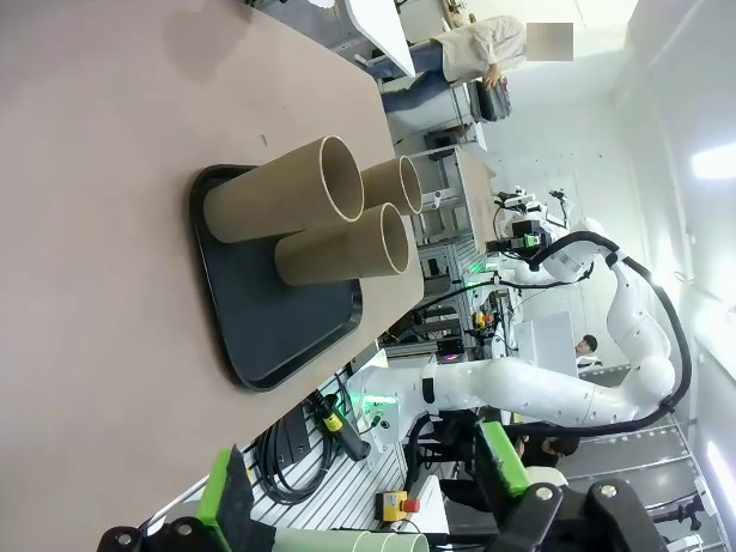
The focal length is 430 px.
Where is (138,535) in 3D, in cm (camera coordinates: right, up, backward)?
(-5.5, -6.2, -8.0)

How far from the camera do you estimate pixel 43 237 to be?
0.269 m

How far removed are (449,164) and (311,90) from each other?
3824 millimetres

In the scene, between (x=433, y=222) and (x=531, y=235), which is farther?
(x=433, y=222)

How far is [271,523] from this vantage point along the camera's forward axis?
2.086 ft

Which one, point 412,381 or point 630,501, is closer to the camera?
point 630,501

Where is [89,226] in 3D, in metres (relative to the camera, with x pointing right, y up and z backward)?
(-0.234, 0.041, -0.310)

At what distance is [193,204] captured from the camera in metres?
0.417

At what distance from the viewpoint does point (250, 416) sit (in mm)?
455

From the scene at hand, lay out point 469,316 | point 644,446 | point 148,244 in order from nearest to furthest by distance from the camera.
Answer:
point 148,244
point 469,316
point 644,446

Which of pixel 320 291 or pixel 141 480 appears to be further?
pixel 320 291

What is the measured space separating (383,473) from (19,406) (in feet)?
3.155

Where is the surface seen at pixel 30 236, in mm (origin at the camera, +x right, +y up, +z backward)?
(-257, 30, -258)

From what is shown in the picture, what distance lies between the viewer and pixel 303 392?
55.8 centimetres

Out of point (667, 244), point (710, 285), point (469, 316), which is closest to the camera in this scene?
point (469, 316)

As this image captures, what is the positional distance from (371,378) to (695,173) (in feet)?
10.215

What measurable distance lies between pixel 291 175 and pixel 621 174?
15.143 ft

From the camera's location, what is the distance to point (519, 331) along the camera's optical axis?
2.373 m

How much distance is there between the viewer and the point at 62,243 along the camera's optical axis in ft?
0.936

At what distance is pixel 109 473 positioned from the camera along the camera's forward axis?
0.924ft

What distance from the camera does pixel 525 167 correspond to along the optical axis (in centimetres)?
442.6

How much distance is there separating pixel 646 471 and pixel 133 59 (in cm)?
406.8

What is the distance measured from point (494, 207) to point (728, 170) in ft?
5.460
